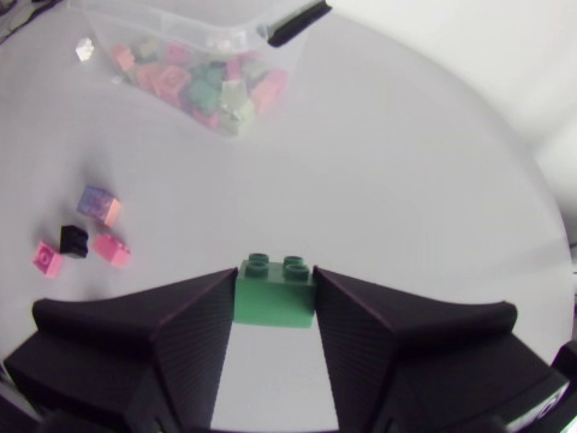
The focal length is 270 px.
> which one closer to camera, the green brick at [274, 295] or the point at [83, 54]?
green brick at [274, 295]
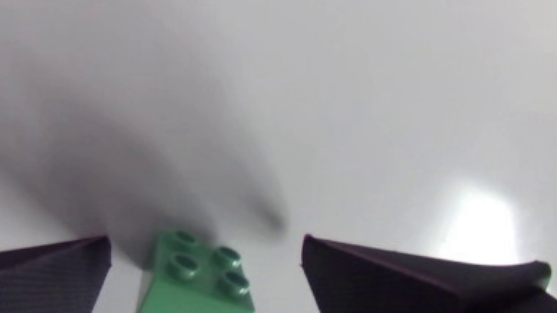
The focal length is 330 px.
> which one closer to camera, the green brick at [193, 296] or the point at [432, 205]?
green brick at [193, 296]
